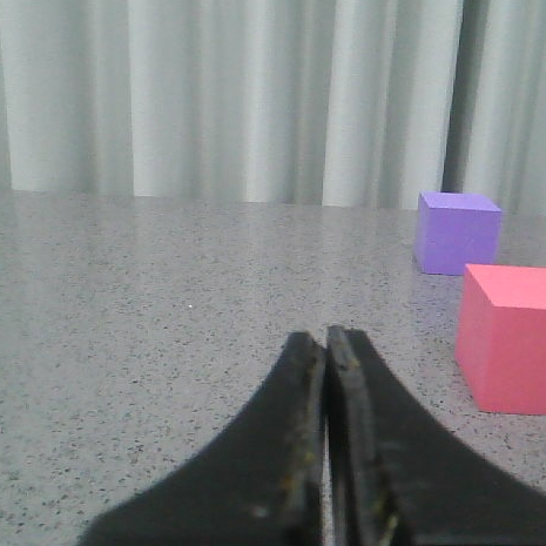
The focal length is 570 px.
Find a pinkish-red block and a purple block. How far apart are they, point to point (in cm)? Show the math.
Pinkish-red block: pixel (536, 329), depth ≈ 28.8 cm
Purple block: pixel (459, 223), depth ≈ 48.5 cm
Gap across the image ≈ 5.8 cm
Depth gap = 48.5 - 28.8 = 19.7 cm
Distance = √(gap across the image² + depth gap²) = √(5.8² + 19.7²) = 20.5 cm
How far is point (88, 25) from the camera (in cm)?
69.0
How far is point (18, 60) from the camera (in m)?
0.658
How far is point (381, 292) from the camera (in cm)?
45.0
